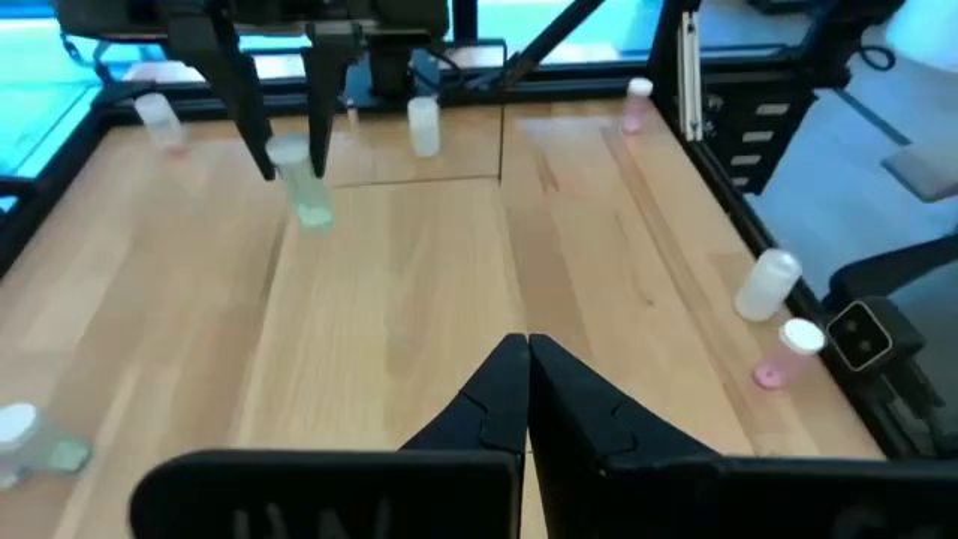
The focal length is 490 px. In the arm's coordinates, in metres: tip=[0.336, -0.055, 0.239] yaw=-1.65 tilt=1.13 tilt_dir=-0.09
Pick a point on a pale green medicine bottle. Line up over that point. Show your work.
Pale green medicine bottle: at (310, 192)
Where the gripper would land: below the image
Error right in the image ~ -0.116 m
Error up in the image ~ 0.185 m
Image right, in the arm's axes = (cos(yaw), sin(yaw)) = (cos(-1.65), sin(-1.65)) = (-0.079, -0.997)
Image up, in the arm's axes = (-sin(yaw), cos(yaw)) = (0.997, -0.079)
Move = error right * image right + error up * image up = -0.116 * (-0.079, -0.997) + 0.185 * (0.997, -0.079) = (0.194, 0.101) m
Target = tip + move = (0.336, -0.055) + (0.194, 0.101) = (0.530, 0.046) m
Distance to move = sqrt(0.194**2 + 0.101**2) = 0.219 m
Lined up already (within 0.02 m)? 0.219 >= 0.02, so no
